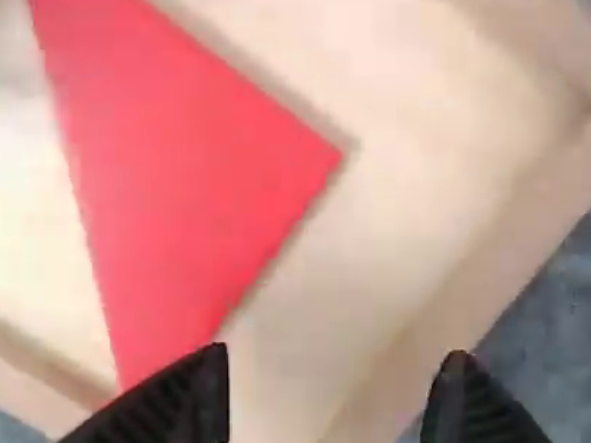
<question>From this vantage point, how far off is point x=209, y=434? No need to be exact.</question>
<answer>110 millimeters</answer>
<question>How far from the camera would you say the pale smooth square wooden tray at x=476, y=262 is? No need to be exact.</question>
<answer>125 millimeters</answer>
<question>I'd like the distance from the camera to the matt red triangle at x=176, y=217. No need to be exact.</question>
<answer>123 millimeters</answer>
<question>How far away from the viewer does point x=53, y=44 sit? No need to be exact.</question>
<answer>116 millimeters</answer>
